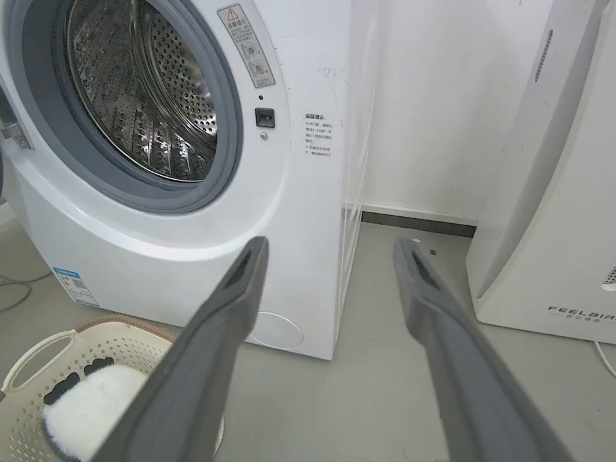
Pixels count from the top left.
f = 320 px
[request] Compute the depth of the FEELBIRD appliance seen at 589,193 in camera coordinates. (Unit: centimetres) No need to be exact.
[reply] 44 centimetres
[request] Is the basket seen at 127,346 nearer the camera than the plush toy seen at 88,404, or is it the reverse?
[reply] the plush toy
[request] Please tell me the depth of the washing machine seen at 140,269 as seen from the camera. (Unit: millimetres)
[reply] 585 millimetres
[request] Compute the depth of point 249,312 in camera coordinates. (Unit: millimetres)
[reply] 90 millimetres
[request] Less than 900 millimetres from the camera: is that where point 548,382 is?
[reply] yes
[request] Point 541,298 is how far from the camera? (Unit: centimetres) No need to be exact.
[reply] 59 centimetres
